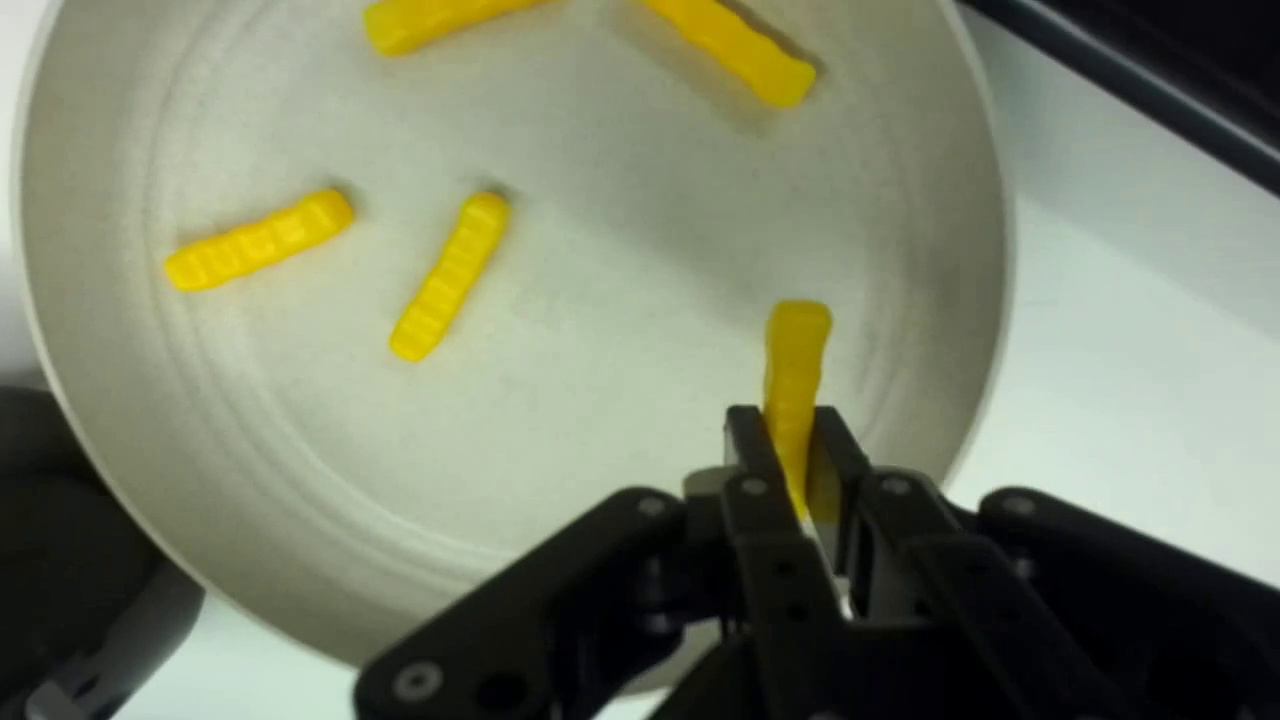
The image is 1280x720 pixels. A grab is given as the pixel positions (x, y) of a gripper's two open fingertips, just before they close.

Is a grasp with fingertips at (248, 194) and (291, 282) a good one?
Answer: Yes

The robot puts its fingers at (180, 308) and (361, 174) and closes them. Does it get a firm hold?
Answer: No

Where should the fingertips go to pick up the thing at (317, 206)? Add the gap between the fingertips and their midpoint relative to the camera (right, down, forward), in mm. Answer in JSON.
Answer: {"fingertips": [[233, 182], [296, 298]], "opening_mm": 34, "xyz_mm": [-106, -34, 205]}

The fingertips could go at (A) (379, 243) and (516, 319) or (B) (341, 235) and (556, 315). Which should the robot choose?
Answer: A

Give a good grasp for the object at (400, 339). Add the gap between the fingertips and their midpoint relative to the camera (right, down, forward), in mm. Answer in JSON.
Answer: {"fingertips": [[374, 238], [525, 315]], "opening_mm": 47, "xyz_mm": [-55, -24, 209]}

